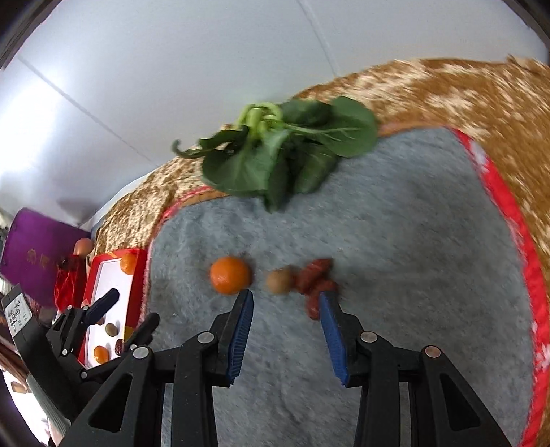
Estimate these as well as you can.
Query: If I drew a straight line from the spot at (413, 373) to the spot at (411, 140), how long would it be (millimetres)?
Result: 169
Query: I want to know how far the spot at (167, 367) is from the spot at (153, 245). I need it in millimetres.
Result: 258
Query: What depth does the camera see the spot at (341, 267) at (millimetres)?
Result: 158
